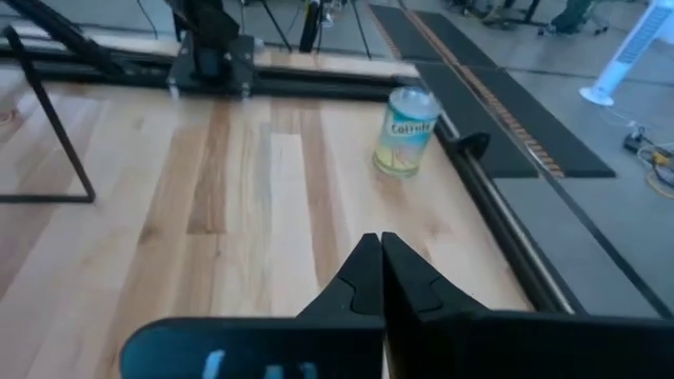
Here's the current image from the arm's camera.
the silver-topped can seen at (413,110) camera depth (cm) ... 43
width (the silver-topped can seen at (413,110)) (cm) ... 6
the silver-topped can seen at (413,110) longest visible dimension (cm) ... 12
